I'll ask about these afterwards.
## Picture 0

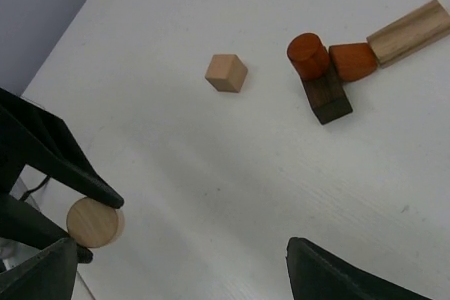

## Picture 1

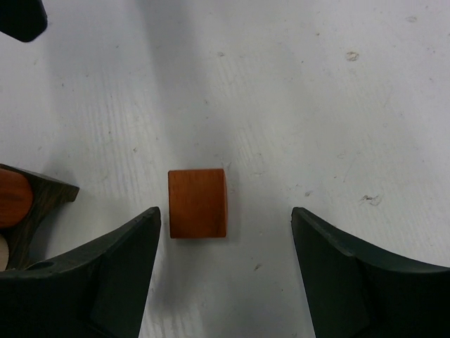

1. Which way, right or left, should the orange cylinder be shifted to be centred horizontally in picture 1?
right
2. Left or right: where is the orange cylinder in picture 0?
right
